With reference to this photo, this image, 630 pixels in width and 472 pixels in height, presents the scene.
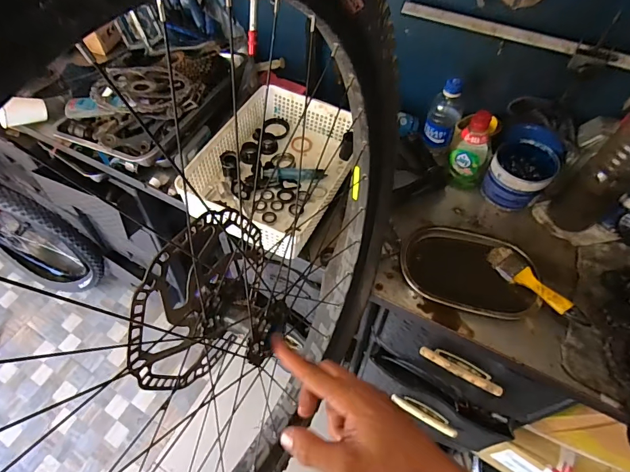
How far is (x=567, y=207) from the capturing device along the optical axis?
0.723 m

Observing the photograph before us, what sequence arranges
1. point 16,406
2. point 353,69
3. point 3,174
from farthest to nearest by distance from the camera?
point 3,174 → point 16,406 → point 353,69

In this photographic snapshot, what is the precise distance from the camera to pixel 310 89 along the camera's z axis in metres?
0.910

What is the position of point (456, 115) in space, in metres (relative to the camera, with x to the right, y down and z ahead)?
(0.266, -0.229, 0.779)

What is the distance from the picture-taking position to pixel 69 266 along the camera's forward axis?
1642 mm

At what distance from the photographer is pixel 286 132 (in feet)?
2.770

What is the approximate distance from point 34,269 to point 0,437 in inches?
24.45

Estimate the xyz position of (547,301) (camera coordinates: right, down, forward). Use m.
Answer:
(0.352, 0.100, 0.638)

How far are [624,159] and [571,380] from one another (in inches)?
12.89

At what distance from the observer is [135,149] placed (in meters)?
0.728

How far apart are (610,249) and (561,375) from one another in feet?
0.865

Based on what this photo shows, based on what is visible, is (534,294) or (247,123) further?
(247,123)

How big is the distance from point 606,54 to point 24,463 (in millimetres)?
1815

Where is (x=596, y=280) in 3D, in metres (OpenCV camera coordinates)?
(0.459, 0.073, 0.693)

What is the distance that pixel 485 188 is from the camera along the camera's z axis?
783mm

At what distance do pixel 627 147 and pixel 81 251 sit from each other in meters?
1.423

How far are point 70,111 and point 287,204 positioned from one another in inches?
18.66

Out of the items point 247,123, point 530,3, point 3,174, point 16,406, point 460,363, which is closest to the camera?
point 530,3

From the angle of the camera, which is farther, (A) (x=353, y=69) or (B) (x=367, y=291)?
(B) (x=367, y=291)

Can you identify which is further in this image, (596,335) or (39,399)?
(39,399)

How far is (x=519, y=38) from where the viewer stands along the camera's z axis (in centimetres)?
66.3

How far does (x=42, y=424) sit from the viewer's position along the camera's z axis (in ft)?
4.230

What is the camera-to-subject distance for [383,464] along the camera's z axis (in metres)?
0.305
